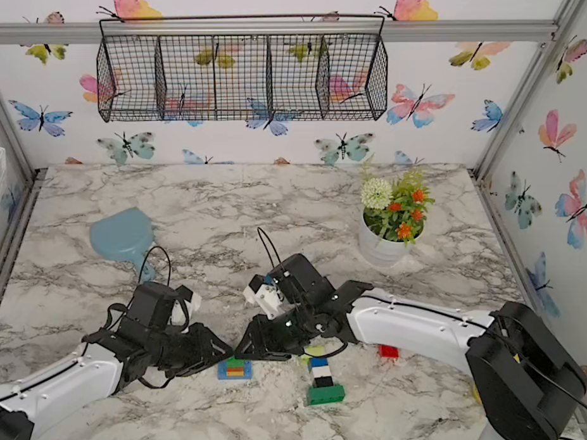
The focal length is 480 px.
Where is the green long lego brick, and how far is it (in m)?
(318, 394), 0.858 m
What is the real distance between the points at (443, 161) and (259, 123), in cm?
50.3
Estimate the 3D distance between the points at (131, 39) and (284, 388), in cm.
73.4
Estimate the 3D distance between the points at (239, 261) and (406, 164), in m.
0.537
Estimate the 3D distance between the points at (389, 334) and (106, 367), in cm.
35.7
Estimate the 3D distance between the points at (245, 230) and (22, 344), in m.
0.528
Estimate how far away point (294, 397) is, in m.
0.875
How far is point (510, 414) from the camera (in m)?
0.476
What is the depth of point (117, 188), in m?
1.208
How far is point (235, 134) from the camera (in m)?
1.208
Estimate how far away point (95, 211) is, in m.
1.156
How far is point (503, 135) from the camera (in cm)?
115.4
